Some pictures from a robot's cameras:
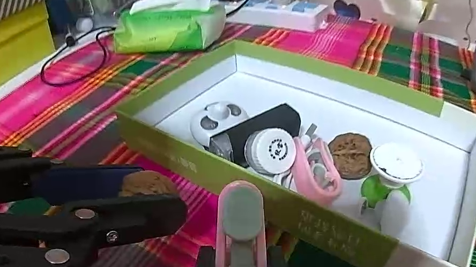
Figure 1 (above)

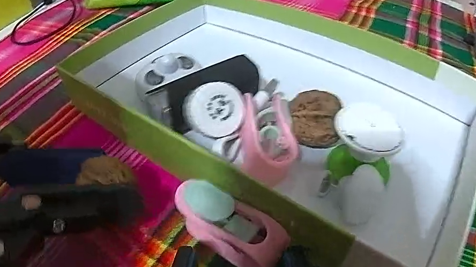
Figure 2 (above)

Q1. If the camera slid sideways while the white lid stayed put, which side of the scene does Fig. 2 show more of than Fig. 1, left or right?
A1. right

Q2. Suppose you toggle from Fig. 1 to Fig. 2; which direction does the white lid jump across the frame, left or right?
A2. left

